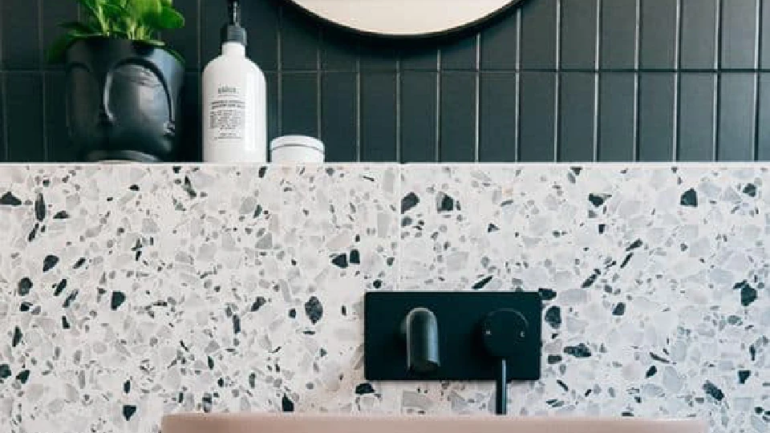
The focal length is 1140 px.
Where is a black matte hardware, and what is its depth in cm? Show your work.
Location: (451, 336)
Edge pixels: (364, 334), (539, 336)
Apparent span = √((539 - 364)² + (336 - 334)²) = 175 px
Physical span ≈ 18.3 cm
Depth = focal length × physical span / apparent span = 1140 × 18.3 / 175 = 119.2 cm
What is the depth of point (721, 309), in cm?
119.1
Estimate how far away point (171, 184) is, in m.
1.197
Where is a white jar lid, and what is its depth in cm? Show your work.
Location: (297, 143)
Edge pixels: (270, 142), (322, 143)
Apparent span = √((322 - 270)² + (143 - 142)²) = 52 px
Physical span ≈ 5.9 cm
Depth = focal length × physical span / apparent span = 1140 × 5.9 / 52 = 129.3 cm
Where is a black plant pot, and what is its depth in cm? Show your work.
Location: (123, 100)
Edge pixels: (94, 38), (151, 161)
Apparent span = √((151 - 94)² + (161 - 38)²) = 136 px
Physical span ≈ 14.8 cm
Depth = focal length × physical span / apparent span = 1140 × 14.8 / 136 = 124.1 cm
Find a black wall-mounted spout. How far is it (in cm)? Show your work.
Location: (421, 341)
Edge pixels: (418, 307), (424, 374)
Apparent span = √((424 - 418)² + (374 - 307)²) = 67 px
Physical span ≈ 6.7 cm
Depth = focal length × physical span / apparent span = 1140 × 6.7 / 67 = 114.0 cm
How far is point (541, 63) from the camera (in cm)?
140.3
